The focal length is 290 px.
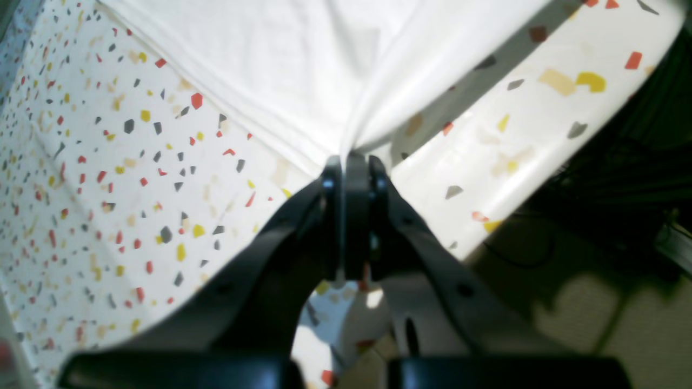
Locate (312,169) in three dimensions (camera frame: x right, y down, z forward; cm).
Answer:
(-2.4, -1.7, 18.1)

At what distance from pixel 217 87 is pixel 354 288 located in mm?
181

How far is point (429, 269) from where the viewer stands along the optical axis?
0.228ft

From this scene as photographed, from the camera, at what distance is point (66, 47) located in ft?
1.057

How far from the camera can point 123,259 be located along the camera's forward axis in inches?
10.34

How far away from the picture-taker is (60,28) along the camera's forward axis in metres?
0.330

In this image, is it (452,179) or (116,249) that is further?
(116,249)

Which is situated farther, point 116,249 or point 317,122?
point 116,249

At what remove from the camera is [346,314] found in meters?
0.181

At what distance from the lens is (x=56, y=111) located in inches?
12.73

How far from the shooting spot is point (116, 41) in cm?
28.1

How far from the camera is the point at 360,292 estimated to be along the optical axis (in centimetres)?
17.8

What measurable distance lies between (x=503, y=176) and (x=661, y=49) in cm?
8.6

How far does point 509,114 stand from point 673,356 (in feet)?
2.967

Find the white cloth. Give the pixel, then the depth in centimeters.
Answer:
(302, 65), 19.1 centimeters

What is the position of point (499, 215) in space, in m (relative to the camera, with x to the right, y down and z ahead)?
(0.076, 0.009, 0.151)

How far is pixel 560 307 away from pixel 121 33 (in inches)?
37.83

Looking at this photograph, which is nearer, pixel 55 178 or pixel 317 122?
pixel 317 122
